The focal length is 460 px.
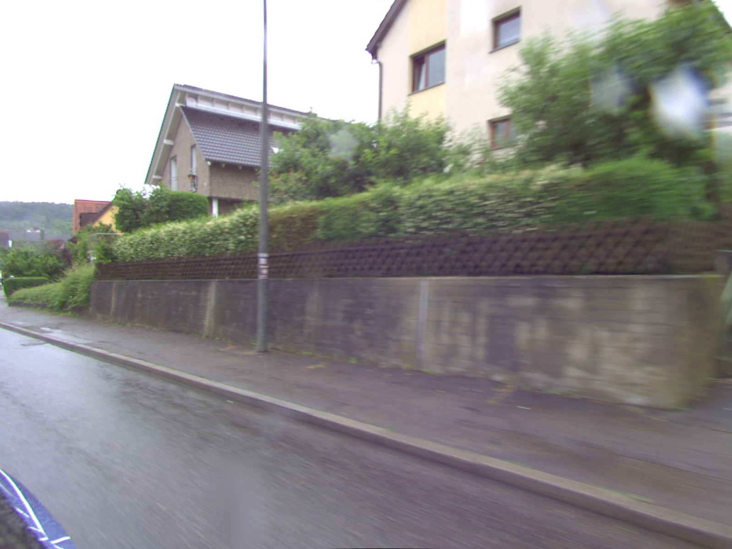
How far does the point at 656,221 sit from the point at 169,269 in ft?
36.5

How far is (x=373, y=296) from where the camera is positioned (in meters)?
7.00

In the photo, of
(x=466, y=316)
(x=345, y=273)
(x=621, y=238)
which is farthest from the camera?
(x=345, y=273)

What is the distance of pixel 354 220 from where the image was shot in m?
7.63

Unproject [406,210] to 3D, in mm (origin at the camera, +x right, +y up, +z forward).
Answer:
(623, 944, 6921)

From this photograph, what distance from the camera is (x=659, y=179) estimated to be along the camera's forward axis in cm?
459

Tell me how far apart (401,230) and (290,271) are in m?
2.32

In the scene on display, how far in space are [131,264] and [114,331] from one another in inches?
77.8

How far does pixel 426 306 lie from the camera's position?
6344mm

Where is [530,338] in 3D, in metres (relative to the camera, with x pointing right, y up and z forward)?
(1.93, -0.73, 5.26)

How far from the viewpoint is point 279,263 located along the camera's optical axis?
896cm

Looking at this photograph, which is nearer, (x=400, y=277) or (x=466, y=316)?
(x=466, y=316)

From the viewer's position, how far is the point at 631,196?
4760mm

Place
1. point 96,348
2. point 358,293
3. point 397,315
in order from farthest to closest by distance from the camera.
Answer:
point 96,348 > point 358,293 > point 397,315

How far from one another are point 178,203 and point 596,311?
1527cm

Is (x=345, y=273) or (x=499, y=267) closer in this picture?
(x=499, y=267)

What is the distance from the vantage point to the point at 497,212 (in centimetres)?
589

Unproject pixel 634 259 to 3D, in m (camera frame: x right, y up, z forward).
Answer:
(2.83, 0.15, 4.69)

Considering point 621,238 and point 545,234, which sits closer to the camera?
point 621,238

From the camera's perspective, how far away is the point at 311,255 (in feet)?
27.3

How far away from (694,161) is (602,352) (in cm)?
259

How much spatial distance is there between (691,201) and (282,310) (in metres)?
6.46

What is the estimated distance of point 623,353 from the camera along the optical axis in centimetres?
457
